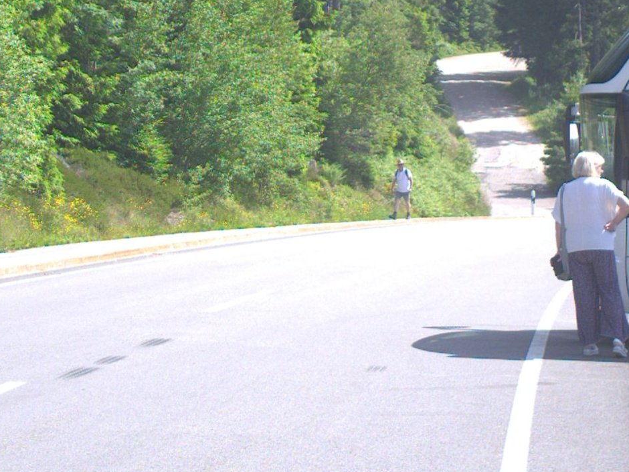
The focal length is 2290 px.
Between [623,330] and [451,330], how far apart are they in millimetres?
2547

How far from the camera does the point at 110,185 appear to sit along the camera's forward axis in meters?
50.3

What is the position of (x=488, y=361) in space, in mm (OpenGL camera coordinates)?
(1361, -974, -18076)

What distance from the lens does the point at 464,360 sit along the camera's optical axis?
1805cm

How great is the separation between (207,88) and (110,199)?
834 centimetres

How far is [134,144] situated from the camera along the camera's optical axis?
55.5 metres

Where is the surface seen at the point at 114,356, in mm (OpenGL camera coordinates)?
(-1552, -928, -17760)

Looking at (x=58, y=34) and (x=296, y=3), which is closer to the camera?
(x=58, y=34)

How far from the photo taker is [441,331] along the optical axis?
69.7 feet

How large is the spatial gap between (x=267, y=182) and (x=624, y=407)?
159ft

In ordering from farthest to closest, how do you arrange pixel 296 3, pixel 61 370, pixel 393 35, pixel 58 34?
1. pixel 393 35
2. pixel 296 3
3. pixel 58 34
4. pixel 61 370

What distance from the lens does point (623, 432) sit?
1347 centimetres

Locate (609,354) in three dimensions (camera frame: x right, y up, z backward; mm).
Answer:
(2410, -960, -18898)

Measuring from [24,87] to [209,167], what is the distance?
19.3 metres

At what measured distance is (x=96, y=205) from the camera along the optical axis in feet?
158

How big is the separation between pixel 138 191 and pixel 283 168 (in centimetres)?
1205

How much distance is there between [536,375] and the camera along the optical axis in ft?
55.2

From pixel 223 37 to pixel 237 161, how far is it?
334 cm

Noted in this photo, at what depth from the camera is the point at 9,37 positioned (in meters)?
37.7

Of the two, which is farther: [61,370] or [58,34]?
[58,34]

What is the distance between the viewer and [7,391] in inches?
586

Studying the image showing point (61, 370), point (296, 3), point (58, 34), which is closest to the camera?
point (61, 370)

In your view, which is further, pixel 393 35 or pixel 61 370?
pixel 393 35
